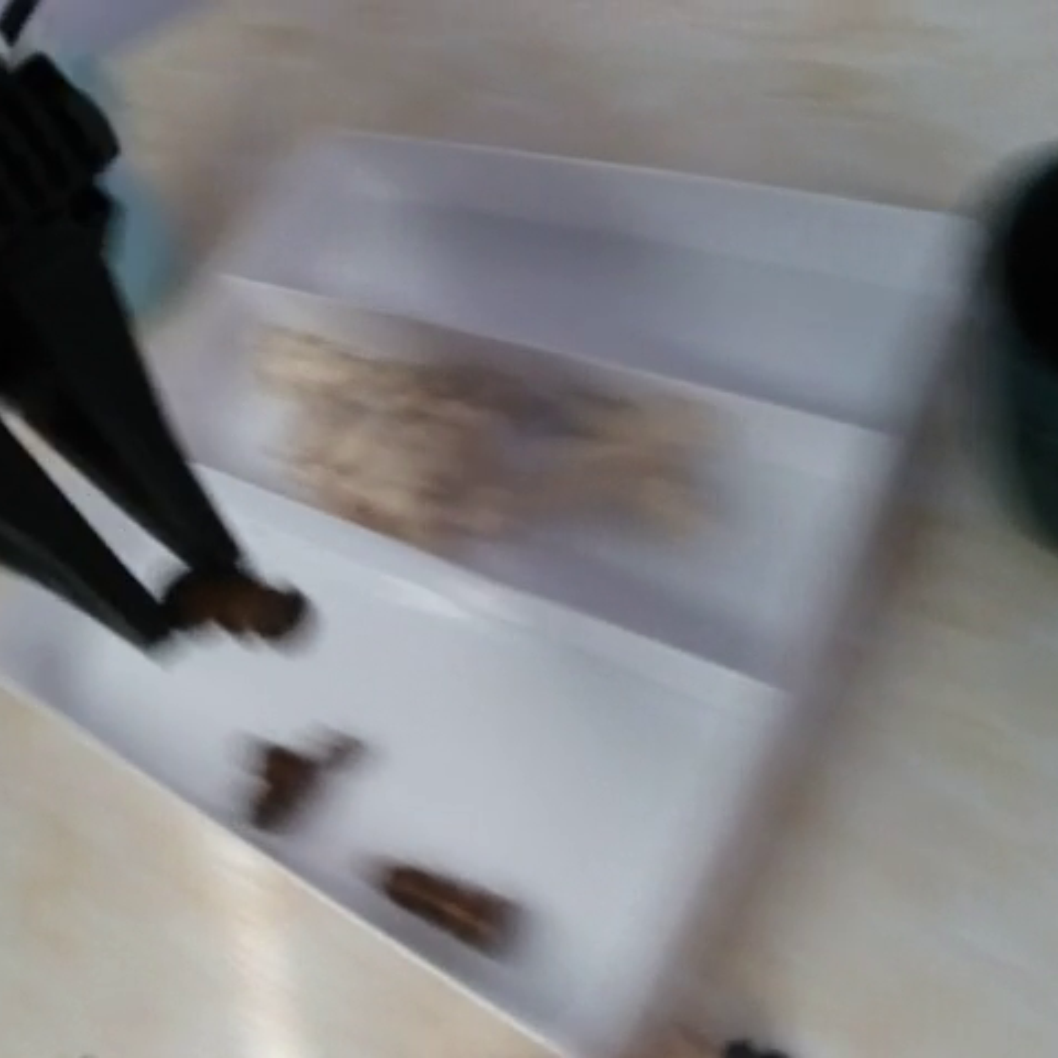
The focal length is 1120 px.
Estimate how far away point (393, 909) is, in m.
0.31
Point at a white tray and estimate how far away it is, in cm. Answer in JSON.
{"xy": [576, 699], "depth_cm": 32.6}
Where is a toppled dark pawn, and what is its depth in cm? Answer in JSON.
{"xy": [479, 915], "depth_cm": 29.3}
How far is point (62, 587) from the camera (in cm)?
23.4
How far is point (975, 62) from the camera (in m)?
0.39
